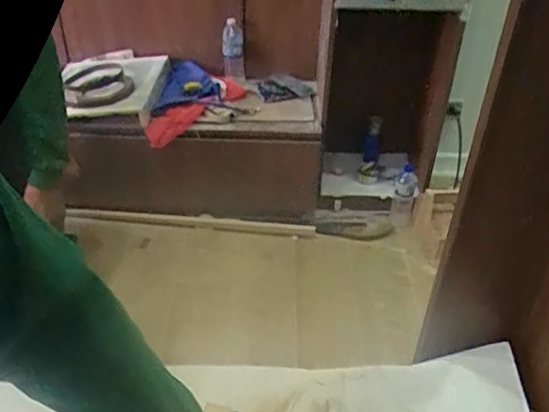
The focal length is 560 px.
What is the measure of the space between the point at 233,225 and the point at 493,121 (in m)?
1.492

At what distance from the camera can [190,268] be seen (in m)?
1.756

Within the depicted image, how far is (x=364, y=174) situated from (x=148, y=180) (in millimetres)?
746

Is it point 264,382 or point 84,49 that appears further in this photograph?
point 84,49

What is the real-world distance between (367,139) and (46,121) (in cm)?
134.8

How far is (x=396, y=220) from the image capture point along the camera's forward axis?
1.925m

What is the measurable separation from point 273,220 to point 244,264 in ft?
0.645

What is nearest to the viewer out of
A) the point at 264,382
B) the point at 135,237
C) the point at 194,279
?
the point at 264,382

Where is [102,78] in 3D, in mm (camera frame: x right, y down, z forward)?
(-585, -434, 1905)

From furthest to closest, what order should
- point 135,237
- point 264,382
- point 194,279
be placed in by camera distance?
point 135,237, point 194,279, point 264,382

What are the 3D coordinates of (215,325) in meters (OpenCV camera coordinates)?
(-0.173, 0.353, 1.644)

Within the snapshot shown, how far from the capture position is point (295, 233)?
1880 mm

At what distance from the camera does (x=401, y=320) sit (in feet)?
5.330

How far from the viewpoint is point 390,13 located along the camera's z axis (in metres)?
1.354

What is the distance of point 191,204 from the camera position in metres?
1.796

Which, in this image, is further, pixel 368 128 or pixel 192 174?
pixel 368 128

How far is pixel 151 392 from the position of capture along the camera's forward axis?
44.5 centimetres

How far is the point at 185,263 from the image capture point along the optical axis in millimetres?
1773

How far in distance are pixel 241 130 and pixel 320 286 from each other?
0.570 m

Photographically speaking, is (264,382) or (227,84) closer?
(264,382)

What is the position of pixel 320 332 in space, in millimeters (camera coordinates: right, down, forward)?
(145, 402, 1777)

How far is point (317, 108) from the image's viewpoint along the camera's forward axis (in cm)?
171.2

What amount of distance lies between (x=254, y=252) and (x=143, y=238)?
1.285ft
